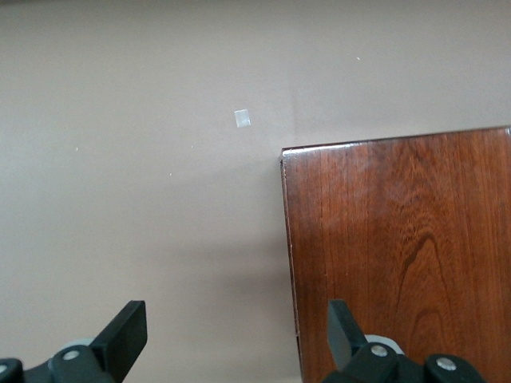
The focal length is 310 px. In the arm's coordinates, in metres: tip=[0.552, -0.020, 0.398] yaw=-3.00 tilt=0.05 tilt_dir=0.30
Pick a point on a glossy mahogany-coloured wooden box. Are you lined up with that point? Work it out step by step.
Glossy mahogany-coloured wooden box: at (398, 248)
Where the gripper would land: (264, 207)
Error right in the picture ≈ 0.161 m
Error up in the picture ≈ -0.022 m
Picture right, in the arm's axes = (cos(yaw), sin(yaw)) = (cos(-3.00), sin(-3.00)) = (-0.990, -0.141)
Picture up, in the arm's axes = (-sin(yaw), cos(yaw)) = (0.141, -0.990)
Move = error right × picture right + error up × picture up = 0.161 × (-0.990, -0.141) + (-0.022) × (0.141, -0.990) = (-0.162, -0.001) m
New position = tip + move = (0.552, -0.020) + (-0.162, -0.001) = (0.390, -0.021) m
Distance to move = √((-0.162)² + (-0.001)²) = 0.162 m
Lined up (within 0.02 m)? 0.162 ≥ 0.02, so no
